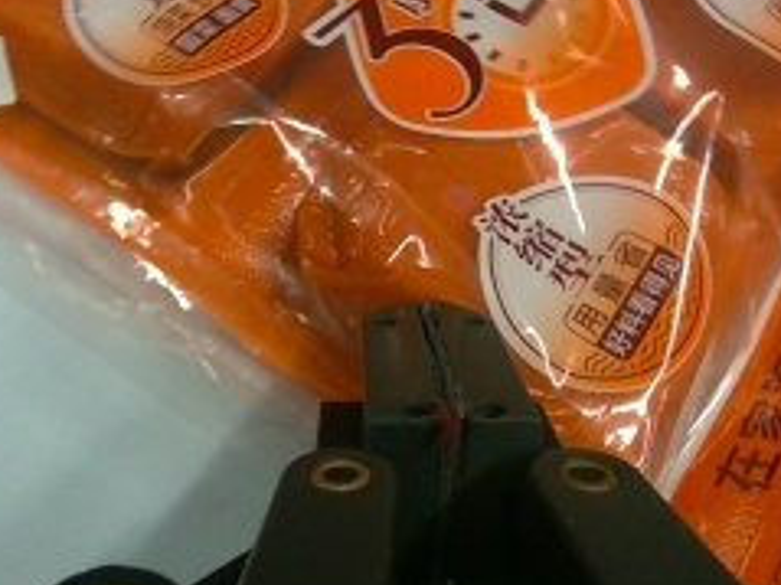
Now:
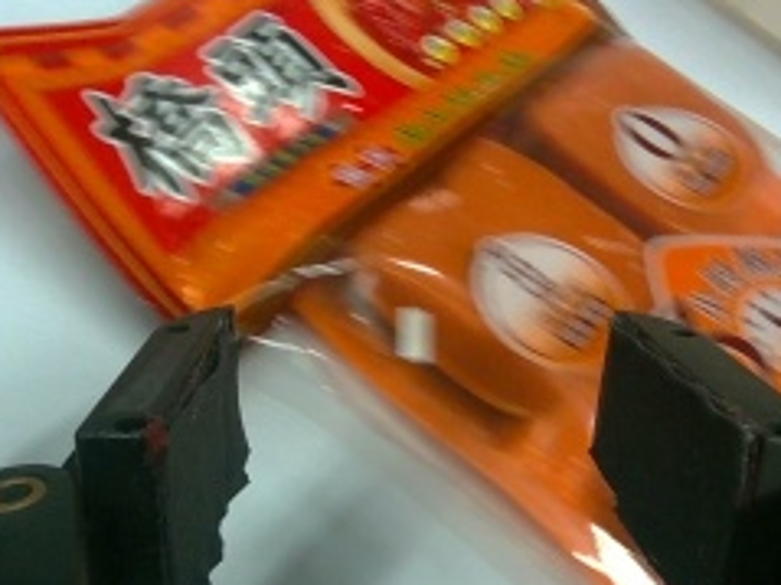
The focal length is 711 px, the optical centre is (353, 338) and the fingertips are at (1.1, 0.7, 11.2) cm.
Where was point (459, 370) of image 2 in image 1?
[54, 108]
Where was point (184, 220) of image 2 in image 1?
out of view
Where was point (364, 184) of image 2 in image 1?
out of view
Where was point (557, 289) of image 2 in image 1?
out of view
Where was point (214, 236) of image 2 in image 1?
out of view
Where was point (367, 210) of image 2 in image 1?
out of view
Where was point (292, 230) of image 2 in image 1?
out of view
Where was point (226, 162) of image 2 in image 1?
out of view
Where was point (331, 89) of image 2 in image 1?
out of view
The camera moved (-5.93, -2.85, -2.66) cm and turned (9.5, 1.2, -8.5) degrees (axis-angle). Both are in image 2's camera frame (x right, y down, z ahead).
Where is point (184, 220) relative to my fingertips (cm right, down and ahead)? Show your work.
In image 1: out of view, so can't triangulate
Estimated depth ≈ 15.3 cm
Right of the camera = (x - centre x) × depth / focal length = (184 - 353) × 15.3 / 711 = -3.6 cm
Down from the camera = (y - centre y) × depth / focal length = (220 - 338) × 15.3 / 711 = -2.5 cm
From the fingertips = (right, down, depth) - fingertips = (-3.6, -2.5, 15.3) - (1.1, 0.7, 11.2) = (-4.7, -3.2, 4.1) cm
Between the fingers? no
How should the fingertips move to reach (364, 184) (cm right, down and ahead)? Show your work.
In image 1: out of view, so can't triangulate
Estimated depth ≈ 16.6 cm
Right of the camera = (x - centre x) × depth / focal length = (364 - 353) × 16.6 / 711 = 0.3 cm
Down from the camera = (y - centre y) × depth / focal length = (184 - 338) × 16.6 / 711 = -3.6 cm
From the fingertips = (right, down, depth) - fingertips = (0.3, -3.6, 16.6) - (1.1, 0.7, 11.2) = (-0.8, -4.3, 5.4) cm
Between the fingers? no
